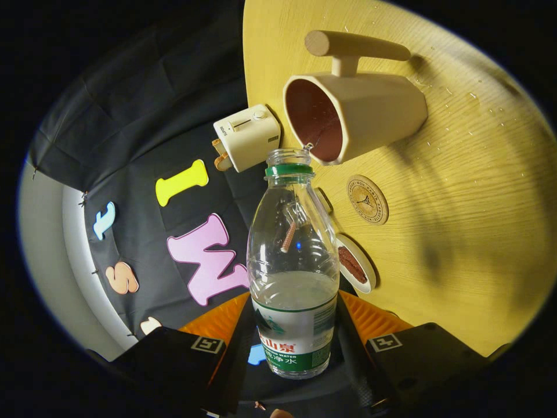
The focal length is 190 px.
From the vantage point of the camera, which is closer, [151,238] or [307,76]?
[307,76]

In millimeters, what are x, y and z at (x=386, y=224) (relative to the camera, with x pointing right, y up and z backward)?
(172, -27, -268)

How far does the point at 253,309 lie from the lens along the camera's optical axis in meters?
0.11

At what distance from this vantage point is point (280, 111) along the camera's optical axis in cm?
41.5

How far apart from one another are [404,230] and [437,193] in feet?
0.33

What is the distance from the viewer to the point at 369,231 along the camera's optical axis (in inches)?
12.88

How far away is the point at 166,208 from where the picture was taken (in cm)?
79.5

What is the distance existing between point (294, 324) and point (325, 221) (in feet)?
0.24

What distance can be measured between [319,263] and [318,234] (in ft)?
0.06

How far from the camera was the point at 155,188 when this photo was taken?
83.9 cm

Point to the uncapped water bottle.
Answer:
(293,261)

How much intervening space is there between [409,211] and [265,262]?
0.21 metres

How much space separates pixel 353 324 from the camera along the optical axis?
0.08 m

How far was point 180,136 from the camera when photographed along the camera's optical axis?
938mm

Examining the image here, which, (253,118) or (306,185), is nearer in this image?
(306,185)

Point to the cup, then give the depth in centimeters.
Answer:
(353, 110), 8.8 centimeters

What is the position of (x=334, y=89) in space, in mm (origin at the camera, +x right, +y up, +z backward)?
(29, 78, -84)

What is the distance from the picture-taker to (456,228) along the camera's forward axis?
136 mm

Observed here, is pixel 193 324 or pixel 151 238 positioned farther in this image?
pixel 151 238
